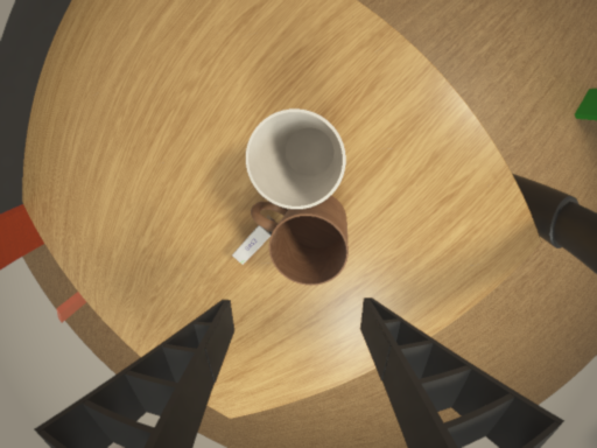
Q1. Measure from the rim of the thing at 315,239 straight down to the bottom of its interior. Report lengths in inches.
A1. 3.2

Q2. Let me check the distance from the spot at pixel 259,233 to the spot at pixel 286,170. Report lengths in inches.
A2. 3.1

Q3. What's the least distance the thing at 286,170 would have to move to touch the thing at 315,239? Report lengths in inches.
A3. 0.4

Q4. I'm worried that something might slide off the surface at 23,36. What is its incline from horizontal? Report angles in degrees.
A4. 90

